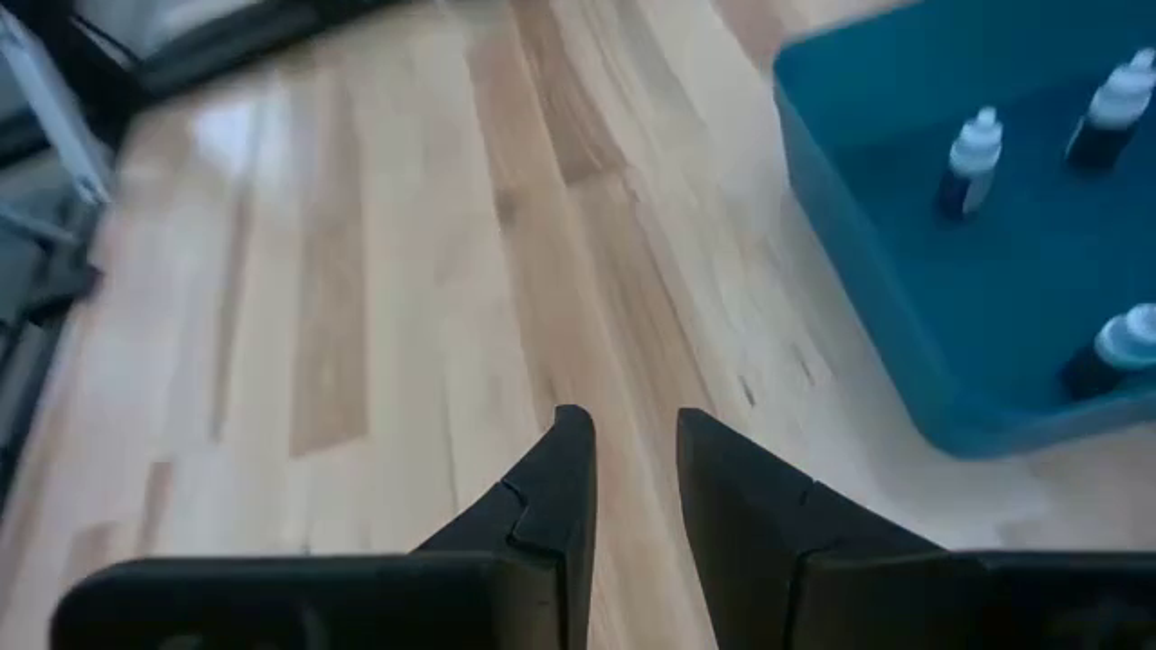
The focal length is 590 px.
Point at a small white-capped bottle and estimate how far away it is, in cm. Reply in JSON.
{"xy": [1117, 354], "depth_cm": 19.6}
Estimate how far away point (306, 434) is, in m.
0.305
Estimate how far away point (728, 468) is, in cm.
7.9
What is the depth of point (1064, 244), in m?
0.247
